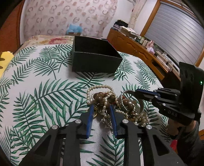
nearer to lens (the wooden sideboard at pixel column 139, row 51 / the spot at column 125, row 40): The wooden sideboard at pixel column 139, row 51.
distance camera to the open black box at pixel column 95, row 56: 17 cm.
front-most of the spot at column 126, row 44, the spot at column 126, row 64: The spot at column 126, row 64.
